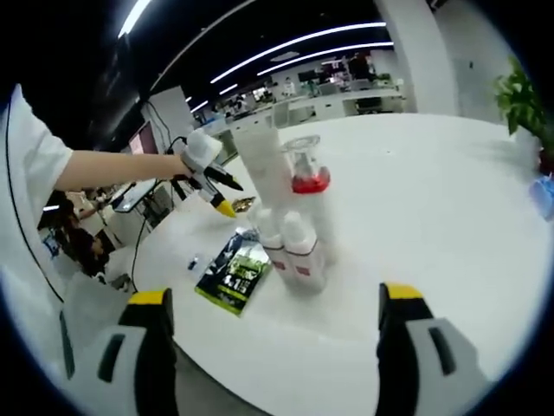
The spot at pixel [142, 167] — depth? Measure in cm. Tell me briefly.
28.3 centimetres from the camera.

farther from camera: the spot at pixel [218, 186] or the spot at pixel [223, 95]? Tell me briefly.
The spot at pixel [223, 95], I'd say.

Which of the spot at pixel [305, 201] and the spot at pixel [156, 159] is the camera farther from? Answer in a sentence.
It would be the spot at pixel [156, 159].

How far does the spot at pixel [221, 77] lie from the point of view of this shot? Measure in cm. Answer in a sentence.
I'd estimate 407.7 centimetres.

